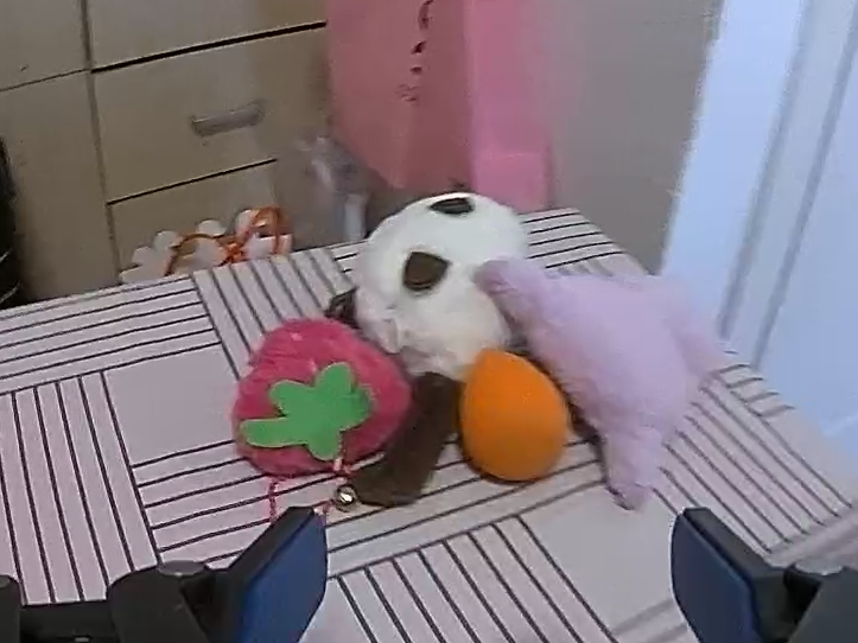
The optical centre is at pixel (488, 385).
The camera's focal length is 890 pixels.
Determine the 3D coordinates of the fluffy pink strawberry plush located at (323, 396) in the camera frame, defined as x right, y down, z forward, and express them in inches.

(-2.3, 1.1, 12.2)

